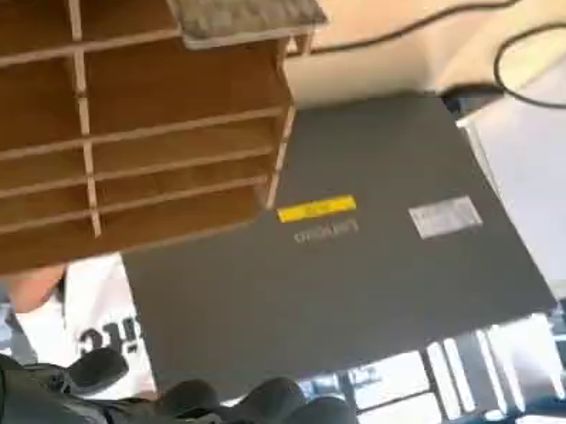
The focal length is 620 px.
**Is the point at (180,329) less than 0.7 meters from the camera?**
yes

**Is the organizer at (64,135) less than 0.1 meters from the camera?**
no

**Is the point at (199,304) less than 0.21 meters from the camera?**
no

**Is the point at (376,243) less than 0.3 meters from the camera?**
no

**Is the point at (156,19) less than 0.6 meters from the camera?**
yes

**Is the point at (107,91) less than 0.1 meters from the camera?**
no

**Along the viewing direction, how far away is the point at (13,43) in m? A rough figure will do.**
0.23 meters

